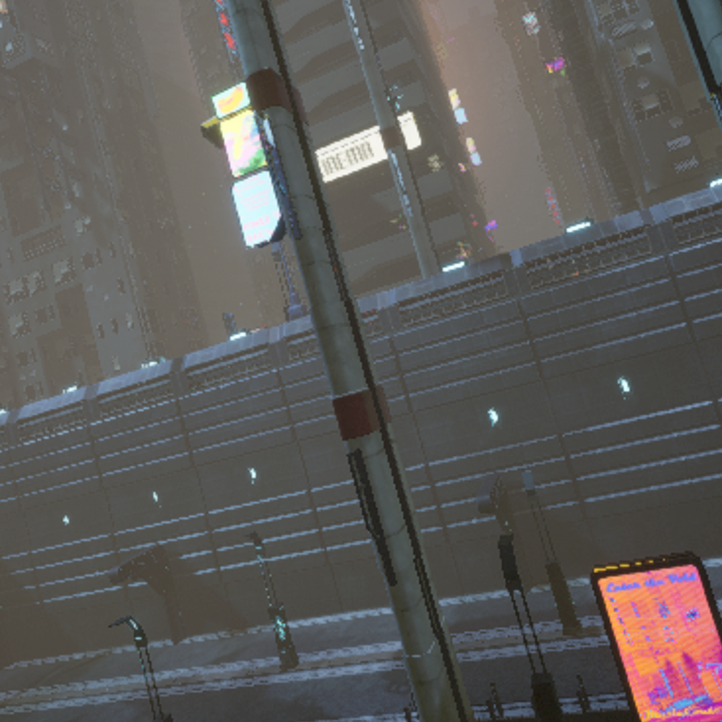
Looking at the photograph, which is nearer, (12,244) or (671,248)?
(671,248)

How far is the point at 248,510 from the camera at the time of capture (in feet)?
105

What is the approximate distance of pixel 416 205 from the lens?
3099 centimetres

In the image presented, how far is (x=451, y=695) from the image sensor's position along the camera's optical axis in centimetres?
1675

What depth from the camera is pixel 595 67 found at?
1463 inches

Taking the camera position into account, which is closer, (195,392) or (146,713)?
(146,713)

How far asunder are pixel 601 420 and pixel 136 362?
122ft

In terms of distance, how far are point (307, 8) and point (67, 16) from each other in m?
23.9

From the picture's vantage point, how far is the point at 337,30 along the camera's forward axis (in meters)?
40.6

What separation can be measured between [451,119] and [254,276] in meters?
32.1

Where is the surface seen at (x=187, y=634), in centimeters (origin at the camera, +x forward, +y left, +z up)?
(3415, 904, -1407)

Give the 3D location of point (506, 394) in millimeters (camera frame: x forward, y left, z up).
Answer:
(27757, -6345, -1327)

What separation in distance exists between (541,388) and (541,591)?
8330 mm

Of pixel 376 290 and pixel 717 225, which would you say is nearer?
pixel 717 225

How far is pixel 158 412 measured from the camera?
33343mm

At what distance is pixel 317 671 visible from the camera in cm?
2560

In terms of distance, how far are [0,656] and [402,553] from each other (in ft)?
106

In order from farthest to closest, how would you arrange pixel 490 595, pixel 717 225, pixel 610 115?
pixel 610 115, pixel 490 595, pixel 717 225

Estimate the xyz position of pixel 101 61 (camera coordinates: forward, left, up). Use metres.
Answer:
(56.73, 24.46, 28.31)

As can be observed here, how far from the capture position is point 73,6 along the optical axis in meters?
52.4

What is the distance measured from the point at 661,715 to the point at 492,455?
12.4 metres

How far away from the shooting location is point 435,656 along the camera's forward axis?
16437 mm

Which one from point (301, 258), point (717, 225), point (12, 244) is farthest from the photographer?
point (12, 244)
